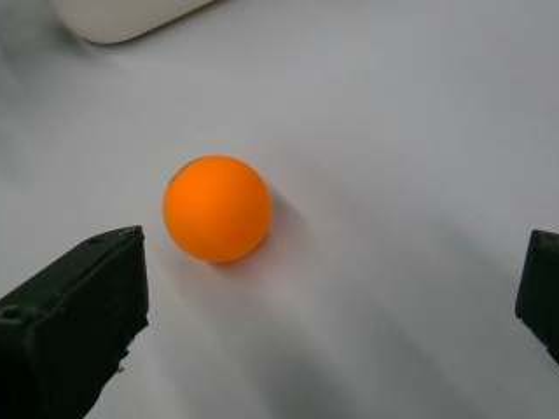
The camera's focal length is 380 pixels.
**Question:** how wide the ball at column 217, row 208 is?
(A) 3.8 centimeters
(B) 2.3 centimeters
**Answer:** A

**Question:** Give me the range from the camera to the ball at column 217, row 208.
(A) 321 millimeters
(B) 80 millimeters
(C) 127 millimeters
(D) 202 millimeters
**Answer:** C

